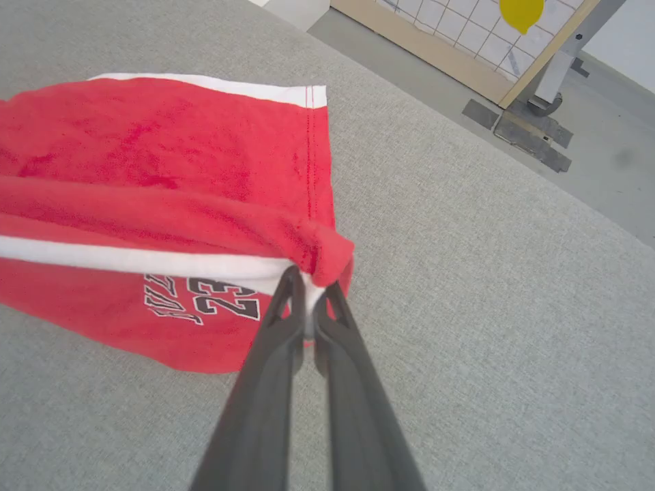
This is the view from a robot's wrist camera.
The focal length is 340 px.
If I'm looking through this camera, how far away is the spot at pixel (304, 273)?

roughly 100 mm

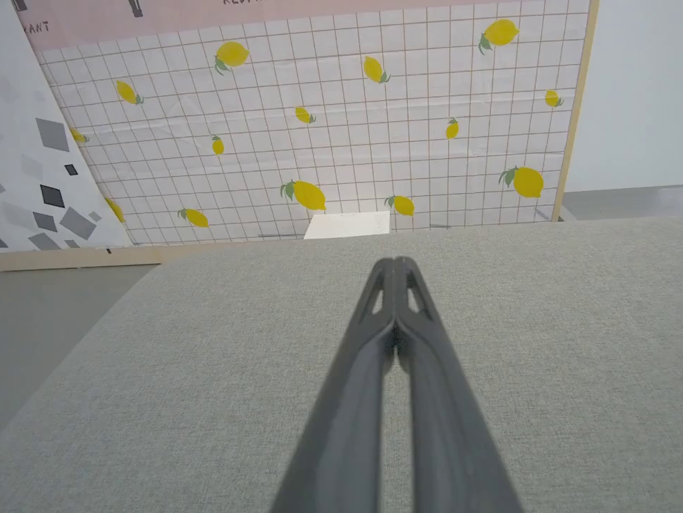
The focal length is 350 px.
If I'm looking through this camera, how far away is the spot at pixel (60, 351)?

roughly 949 mm

